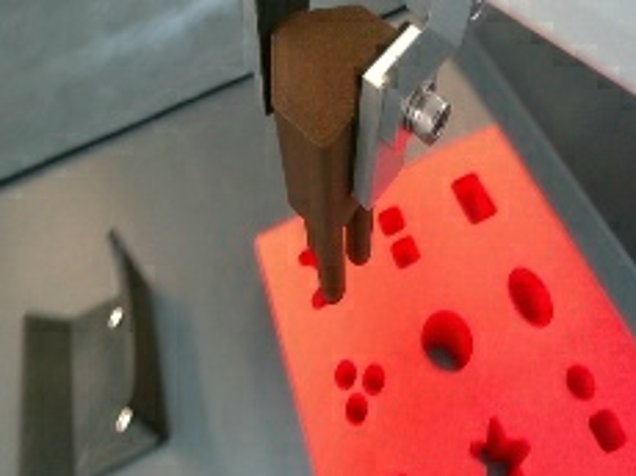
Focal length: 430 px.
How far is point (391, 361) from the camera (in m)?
0.310
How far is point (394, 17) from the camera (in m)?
0.541
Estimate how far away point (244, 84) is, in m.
0.525
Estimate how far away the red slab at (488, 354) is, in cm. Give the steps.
Actual size ≈ 22.9 cm
Endpoints: (307, 439), (607, 299)
Size in pixels = √((607 - 307)² + (439 - 299)²) = 331 px
Distance = focal length · actual size / size in pixels = 430 · 22.9 / 331 = 29.7 cm
